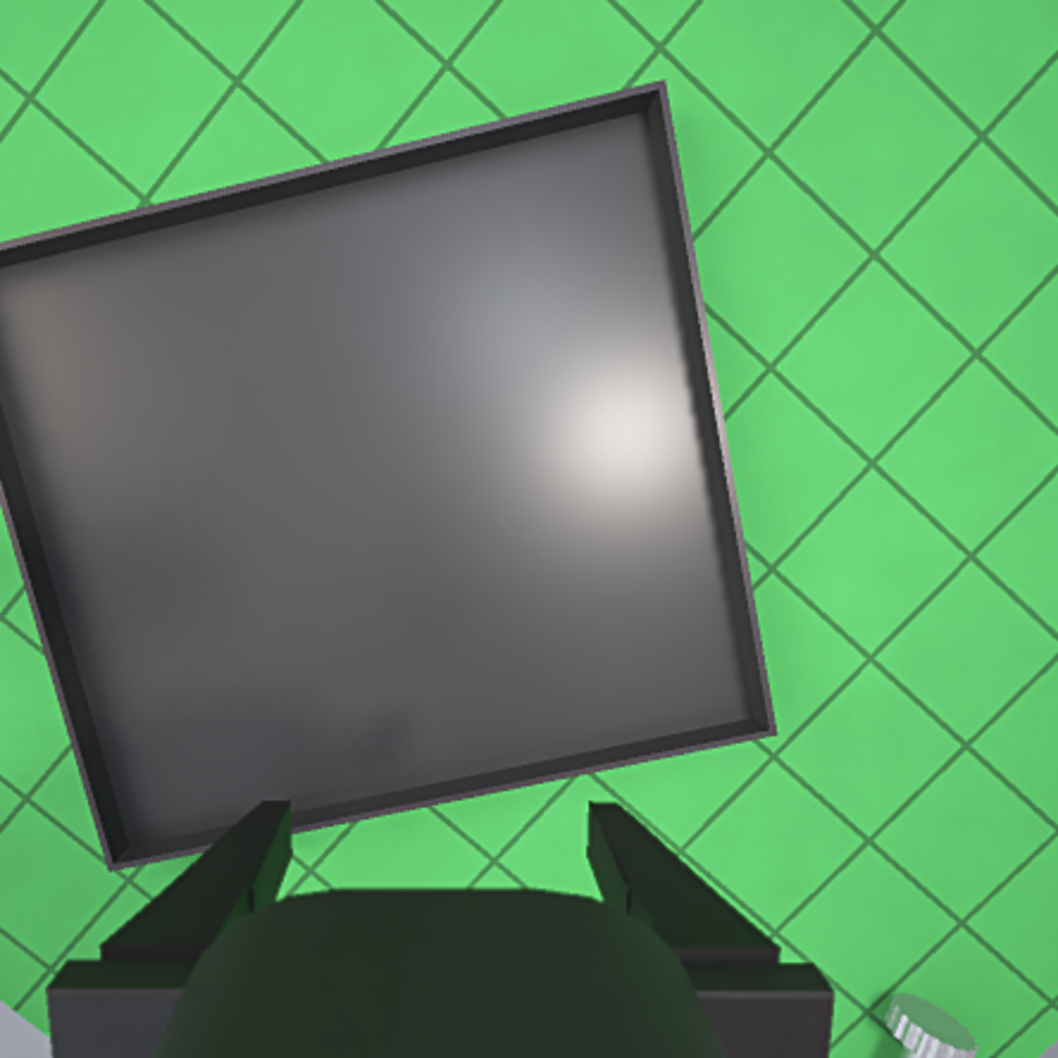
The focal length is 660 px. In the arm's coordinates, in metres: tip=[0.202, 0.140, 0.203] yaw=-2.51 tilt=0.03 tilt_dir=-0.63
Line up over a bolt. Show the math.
Bolt: at (920, 1056)
Where the gripper would land: (442, 656)
Error right in the picture ≈ 0.188 m
Error up in the picture ≈ -0.155 m
Picture right, in the arm's axes = (cos(yaw), sin(yaw)) = (cos(-2.51), sin(-2.51)) = (-0.807, -0.590)
Picture up, in the arm's axes = (-sin(yaw), cos(yaw)) = (0.590, -0.807)
Move = error right × picture right + error up × picture up = 0.188 × (-0.807, -0.590) + (-0.155) × (0.590, -0.807) = (-0.243, 0.014) m
New position = tip + move = (0.202, 0.140) + (-0.243, 0.014) = (-0.041, 0.154) m
Distance to move = √((-0.243)² + 0.014²) = 0.243 m
Lined up to begin with (within 0.02 m)? 0.243 ≥ 0.02, so no
